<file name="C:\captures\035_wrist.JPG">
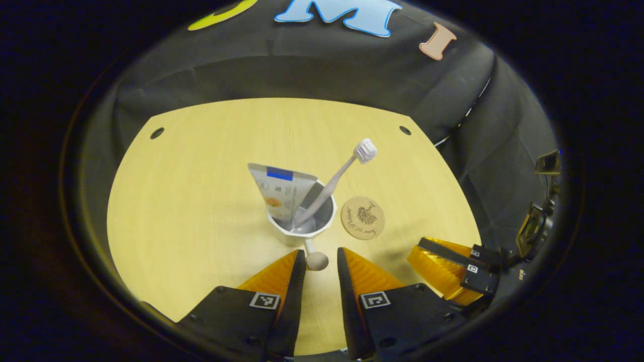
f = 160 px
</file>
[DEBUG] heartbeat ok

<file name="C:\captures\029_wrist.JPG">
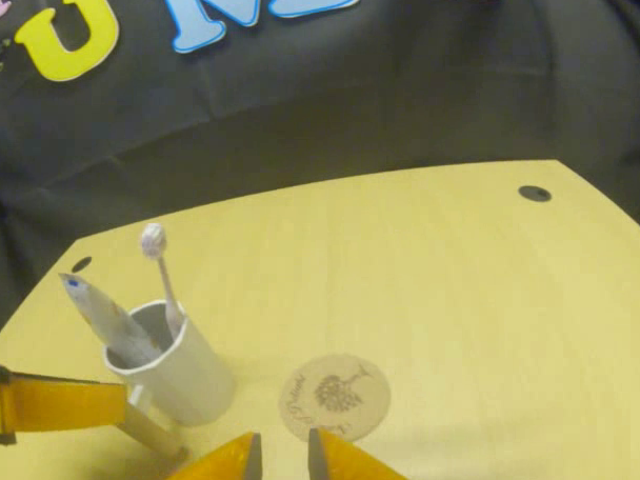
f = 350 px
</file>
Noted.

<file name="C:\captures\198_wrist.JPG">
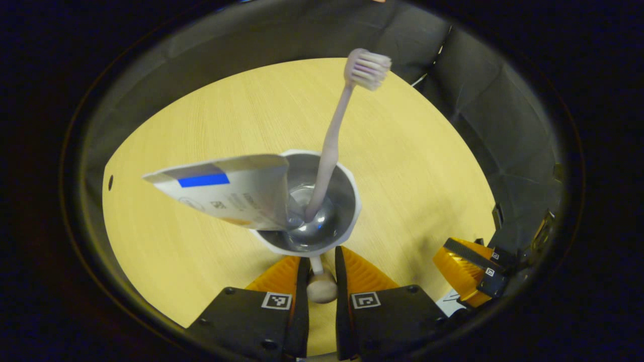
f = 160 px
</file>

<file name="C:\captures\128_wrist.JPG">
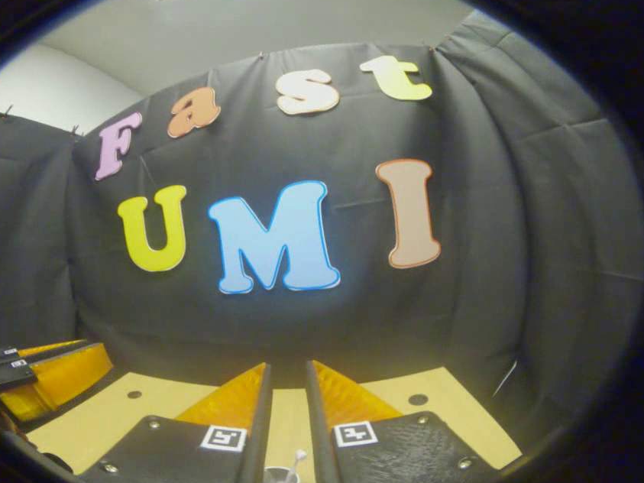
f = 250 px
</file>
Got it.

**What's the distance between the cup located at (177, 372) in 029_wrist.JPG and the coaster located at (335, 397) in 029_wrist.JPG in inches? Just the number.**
4.9

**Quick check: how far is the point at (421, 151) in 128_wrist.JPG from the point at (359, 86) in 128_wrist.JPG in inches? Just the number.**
12.7

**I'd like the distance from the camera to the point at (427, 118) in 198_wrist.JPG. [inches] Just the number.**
15.2

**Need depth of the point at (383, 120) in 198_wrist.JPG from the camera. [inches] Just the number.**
13.6

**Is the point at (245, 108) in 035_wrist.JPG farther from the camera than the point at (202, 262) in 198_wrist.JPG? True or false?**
true

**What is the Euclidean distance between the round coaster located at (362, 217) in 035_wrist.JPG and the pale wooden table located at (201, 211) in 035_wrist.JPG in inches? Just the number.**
11.4

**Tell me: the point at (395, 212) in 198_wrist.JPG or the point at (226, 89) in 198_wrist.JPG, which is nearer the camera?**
point at (395, 212) in 198_wrist.JPG

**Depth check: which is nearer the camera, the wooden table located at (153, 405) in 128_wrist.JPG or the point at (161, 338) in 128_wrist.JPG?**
wooden table located at (153, 405) in 128_wrist.JPG

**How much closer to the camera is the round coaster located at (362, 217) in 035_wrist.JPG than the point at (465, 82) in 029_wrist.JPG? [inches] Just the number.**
7.8

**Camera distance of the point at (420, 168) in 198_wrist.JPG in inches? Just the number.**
12.2

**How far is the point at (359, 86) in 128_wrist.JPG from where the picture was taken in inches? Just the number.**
25.8

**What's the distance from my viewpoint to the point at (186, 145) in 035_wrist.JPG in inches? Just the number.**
10.9

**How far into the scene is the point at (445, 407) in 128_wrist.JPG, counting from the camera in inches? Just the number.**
16.4

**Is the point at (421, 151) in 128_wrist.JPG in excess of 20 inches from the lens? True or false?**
true

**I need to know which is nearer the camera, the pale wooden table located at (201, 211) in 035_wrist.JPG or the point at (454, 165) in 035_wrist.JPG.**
pale wooden table located at (201, 211) in 035_wrist.JPG

